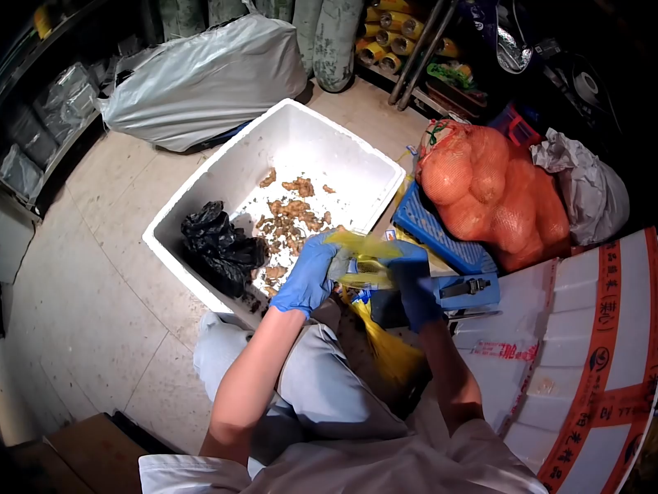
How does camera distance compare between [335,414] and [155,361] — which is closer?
[335,414]

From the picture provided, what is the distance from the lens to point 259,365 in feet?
0.933

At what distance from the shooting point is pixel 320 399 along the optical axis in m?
0.331

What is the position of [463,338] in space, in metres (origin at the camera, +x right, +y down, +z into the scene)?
(0.427, 0.288, 0.683)

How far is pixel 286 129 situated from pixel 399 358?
862 mm

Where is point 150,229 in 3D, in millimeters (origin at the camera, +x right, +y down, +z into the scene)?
(-444, -47, 514)

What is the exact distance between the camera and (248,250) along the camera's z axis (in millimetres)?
751

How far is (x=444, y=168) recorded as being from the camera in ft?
1.950

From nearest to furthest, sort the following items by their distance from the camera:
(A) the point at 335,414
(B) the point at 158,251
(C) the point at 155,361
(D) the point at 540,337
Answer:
(A) the point at 335,414, (D) the point at 540,337, (B) the point at 158,251, (C) the point at 155,361

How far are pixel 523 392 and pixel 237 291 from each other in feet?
2.525

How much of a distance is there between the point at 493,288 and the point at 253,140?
2.703 feet

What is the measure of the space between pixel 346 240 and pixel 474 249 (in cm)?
65.9

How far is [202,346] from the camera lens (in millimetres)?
321

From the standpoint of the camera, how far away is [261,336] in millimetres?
295

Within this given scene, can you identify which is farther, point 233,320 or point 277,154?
point 277,154

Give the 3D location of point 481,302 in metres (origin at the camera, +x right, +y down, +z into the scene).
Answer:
(0.422, 0.151, 0.595)

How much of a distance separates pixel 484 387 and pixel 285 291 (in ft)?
1.762

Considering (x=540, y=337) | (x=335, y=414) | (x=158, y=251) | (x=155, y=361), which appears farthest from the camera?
(x=155, y=361)

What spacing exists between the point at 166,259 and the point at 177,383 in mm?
482

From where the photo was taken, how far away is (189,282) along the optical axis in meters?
0.497

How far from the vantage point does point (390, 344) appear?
0.773m

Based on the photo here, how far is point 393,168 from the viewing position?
2.177 feet
